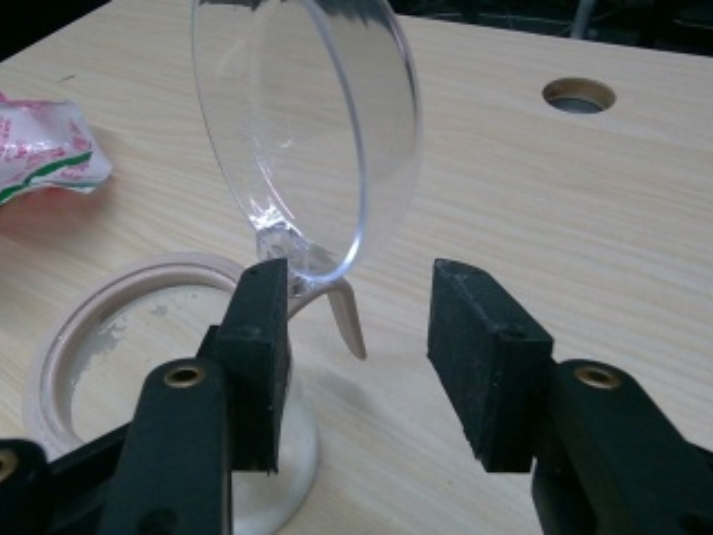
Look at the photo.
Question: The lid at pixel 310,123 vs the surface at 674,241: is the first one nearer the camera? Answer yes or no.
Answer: yes

